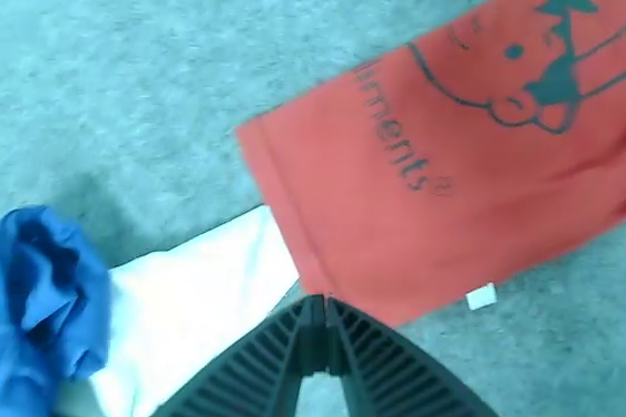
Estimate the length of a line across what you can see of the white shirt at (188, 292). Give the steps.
True span ≈ 13.0 cm
Endpoints: (89, 377), (273, 221)
Span in the image = √((273 - 89)² + (377 - 221)²) = 241 px
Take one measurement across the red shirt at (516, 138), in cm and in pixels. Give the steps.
True span ≈ 14.5 cm
Endpoints: (458, 18), (570, 250)
Span in the image = √((570 - 458)² + (250 - 18)²) = 258 px
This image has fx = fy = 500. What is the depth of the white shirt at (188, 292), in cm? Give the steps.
Depth = focal length × true span / span in the image = 500 × 13.0 / 241 = 27.0 cm
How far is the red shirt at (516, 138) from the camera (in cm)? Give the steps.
Depth = focal length × true span / span in the image = 500 × 14.5 / 258 = 28.1 cm
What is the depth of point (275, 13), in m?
0.309
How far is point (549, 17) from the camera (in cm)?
28.1
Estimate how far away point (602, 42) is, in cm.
27.4
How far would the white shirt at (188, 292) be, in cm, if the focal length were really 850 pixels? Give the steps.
Depth = focal length × true span / span in the image = 850 × 13.0 / 241 = 45.9 cm
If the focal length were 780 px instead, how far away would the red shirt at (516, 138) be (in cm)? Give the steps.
Depth = focal length × true span / span in the image = 780 × 14.5 / 258 = 43.8 cm
